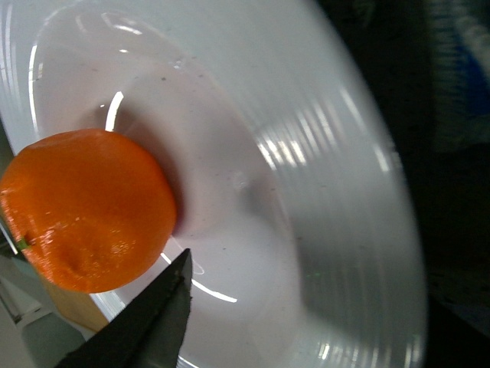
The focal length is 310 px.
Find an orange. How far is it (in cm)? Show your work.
Location: (88, 208)
Opposite edges: (12, 237), (168, 183)
Apparent span = √((168 - 12)² + (237 - 183)²) = 165 px
Real span ≈ 6.7 cm
Distance from the camera = focal length · real span / apparent span = 310 · 6.7 / 165 = 12.6 cm
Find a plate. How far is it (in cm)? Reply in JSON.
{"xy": [321, 192], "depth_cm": 6.9}
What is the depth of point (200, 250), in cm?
14.8
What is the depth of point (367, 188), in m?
0.06
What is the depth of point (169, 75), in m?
0.11
